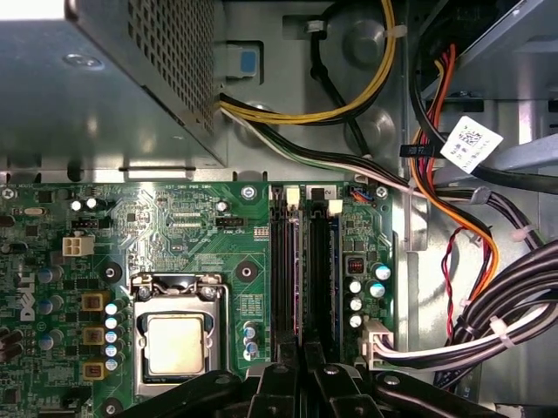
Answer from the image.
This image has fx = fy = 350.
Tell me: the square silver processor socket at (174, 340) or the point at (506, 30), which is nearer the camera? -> The point at (506, 30)
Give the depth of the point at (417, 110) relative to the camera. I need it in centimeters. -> Roughly 12.8 cm
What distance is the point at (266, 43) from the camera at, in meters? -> Roughly 0.202 m
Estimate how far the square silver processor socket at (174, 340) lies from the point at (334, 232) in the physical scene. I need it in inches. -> Roughly 4.0 in
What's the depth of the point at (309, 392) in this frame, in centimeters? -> Roughly 11.2 cm
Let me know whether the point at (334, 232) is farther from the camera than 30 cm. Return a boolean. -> False
